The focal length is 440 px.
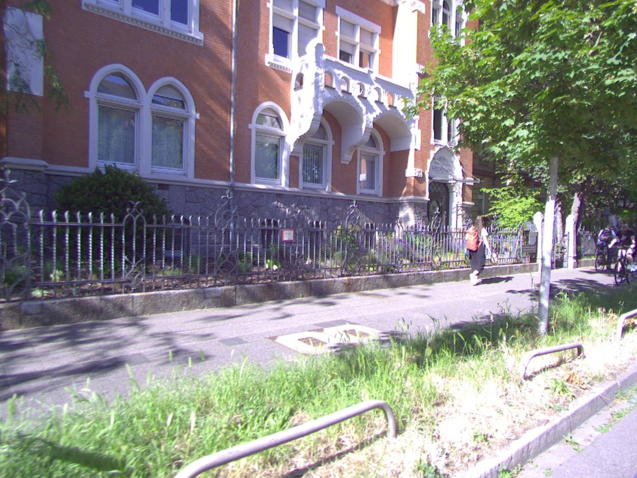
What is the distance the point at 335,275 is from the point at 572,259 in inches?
475

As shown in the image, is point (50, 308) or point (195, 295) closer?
point (50, 308)

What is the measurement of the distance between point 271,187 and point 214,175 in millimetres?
2105

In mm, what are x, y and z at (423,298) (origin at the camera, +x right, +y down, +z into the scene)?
(2034, 1109, 8586)

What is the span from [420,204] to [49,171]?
1309 centimetres

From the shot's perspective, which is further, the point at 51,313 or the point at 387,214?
the point at 387,214

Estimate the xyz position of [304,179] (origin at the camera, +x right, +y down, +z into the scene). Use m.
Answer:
(-0.52, -2.07, 16.01)

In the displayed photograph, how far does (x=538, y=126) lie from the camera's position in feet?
16.1

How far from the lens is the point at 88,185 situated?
947 centimetres

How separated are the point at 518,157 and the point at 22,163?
9.94 m

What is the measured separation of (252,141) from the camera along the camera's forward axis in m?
14.2

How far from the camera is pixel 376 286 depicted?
946 cm

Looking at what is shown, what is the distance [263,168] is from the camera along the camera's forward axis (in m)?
15.2

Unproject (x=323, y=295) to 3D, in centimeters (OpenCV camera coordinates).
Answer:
(10, 101, 824)

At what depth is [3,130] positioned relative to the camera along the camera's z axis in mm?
9945

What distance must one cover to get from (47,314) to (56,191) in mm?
4736

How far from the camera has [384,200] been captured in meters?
18.6

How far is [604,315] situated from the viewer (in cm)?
670

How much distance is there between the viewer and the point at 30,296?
569 centimetres

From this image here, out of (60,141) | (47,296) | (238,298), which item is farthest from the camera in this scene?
(60,141)

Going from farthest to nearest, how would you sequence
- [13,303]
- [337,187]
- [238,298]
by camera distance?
[337,187], [238,298], [13,303]

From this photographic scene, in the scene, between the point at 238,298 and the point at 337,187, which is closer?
the point at 238,298

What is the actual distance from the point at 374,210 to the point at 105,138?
10343 millimetres
